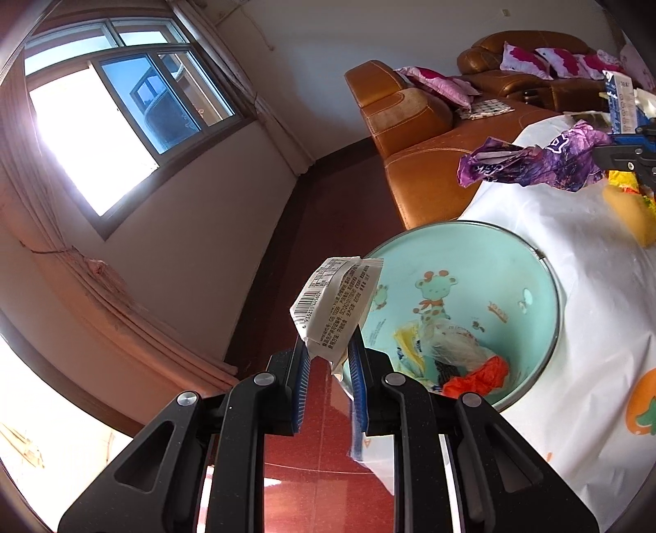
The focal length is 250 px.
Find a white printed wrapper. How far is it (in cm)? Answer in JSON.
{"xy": [336, 304], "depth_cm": 11.6}
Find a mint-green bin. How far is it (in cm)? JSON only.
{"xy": [533, 263], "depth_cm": 17.6}
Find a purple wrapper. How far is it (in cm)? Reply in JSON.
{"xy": [533, 162], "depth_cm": 12.7}
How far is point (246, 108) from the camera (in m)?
1.894
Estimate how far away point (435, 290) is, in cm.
32.8
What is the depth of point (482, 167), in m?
0.150
